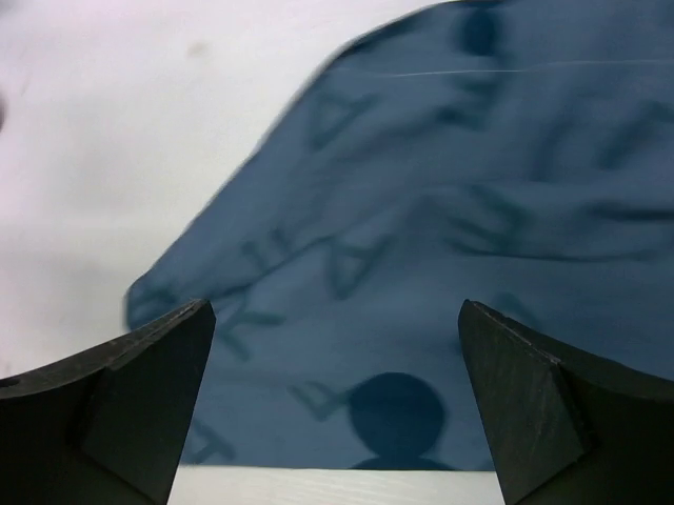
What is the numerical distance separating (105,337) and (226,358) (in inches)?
4.84

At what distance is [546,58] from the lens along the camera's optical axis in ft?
0.888

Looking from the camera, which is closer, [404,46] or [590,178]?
[590,178]

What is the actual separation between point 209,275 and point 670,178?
32.5 centimetres

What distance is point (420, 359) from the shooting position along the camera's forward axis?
0.290 metres

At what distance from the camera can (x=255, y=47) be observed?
32.7cm

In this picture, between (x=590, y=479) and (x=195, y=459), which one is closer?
(x=590, y=479)

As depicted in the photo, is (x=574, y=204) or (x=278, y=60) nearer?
(x=574, y=204)

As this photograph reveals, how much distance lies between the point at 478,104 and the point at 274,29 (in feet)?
0.552

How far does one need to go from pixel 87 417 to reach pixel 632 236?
0.297 metres

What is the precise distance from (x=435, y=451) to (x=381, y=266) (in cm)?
13.5

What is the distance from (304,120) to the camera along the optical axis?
0.315 meters

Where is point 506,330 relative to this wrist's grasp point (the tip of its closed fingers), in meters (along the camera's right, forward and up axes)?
(0.045, -0.041, 0.000)

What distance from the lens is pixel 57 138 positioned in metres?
0.383

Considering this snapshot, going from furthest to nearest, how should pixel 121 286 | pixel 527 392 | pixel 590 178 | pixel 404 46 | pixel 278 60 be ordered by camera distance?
1. pixel 121 286
2. pixel 278 60
3. pixel 404 46
4. pixel 590 178
5. pixel 527 392

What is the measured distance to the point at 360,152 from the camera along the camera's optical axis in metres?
0.304

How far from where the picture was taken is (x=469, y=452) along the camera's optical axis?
11.07 inches

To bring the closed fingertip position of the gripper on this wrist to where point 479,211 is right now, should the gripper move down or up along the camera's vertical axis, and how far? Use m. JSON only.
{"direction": "up", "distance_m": 0.047}

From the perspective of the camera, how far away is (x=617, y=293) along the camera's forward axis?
25.8cm

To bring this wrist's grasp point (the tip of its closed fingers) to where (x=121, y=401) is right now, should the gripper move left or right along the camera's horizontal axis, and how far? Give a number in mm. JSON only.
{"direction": "left", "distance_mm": 46}

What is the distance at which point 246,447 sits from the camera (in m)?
0.328

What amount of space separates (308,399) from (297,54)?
264 mm

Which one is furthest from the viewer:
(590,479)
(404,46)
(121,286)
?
(121,286)

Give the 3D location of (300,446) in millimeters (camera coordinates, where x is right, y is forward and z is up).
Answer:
(-25, 315, -150)

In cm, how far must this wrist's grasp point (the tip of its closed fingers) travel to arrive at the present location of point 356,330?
16.0

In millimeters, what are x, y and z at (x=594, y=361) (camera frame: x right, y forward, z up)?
(56, 88, -24)

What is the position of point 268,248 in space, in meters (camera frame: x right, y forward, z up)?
(-0.051, 0.323, 0.002)
